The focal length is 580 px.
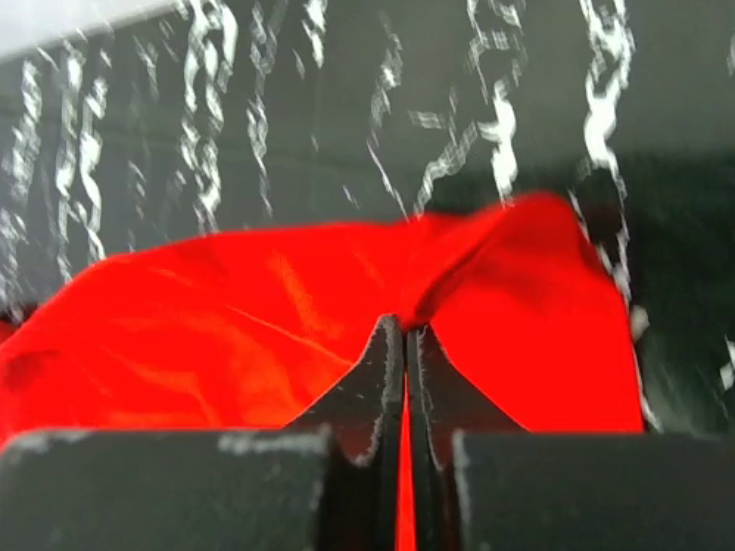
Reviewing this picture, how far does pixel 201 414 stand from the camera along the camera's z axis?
0.281 m

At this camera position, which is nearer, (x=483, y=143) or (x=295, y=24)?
(x=483, y=143)

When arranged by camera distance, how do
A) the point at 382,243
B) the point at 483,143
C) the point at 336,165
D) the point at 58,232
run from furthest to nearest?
the point at 58,232
the point at 336,165
the point at 382,243
the point at 483,143

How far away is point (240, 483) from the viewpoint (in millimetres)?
34

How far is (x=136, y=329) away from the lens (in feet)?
0.958

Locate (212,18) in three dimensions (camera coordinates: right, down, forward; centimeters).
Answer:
(-8.0, -13.3, 29.8)

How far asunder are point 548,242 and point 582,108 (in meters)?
0.043

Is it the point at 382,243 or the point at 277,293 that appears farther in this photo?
the point at 277,293

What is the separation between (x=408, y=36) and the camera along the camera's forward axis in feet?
0.706

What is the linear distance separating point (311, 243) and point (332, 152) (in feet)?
0.131

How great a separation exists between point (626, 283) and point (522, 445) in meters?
0.149

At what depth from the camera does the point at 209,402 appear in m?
0.280

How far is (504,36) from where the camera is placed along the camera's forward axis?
18.8 centimetres

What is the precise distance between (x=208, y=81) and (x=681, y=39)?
0.230m

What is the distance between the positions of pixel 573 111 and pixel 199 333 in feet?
0.633

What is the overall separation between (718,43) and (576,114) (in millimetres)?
42

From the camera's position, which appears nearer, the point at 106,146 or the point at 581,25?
the point at 581,25

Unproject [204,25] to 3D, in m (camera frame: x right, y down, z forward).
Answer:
(-0.086, -0.131, 0.303)

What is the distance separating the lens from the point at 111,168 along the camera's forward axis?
37.7cm

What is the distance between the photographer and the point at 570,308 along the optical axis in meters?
0.172

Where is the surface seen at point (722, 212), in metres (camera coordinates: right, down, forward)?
(0.096, -0.017, 0.148)

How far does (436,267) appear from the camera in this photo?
0.606 ft

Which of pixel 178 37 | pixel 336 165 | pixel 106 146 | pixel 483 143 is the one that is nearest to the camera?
pixel 483 143
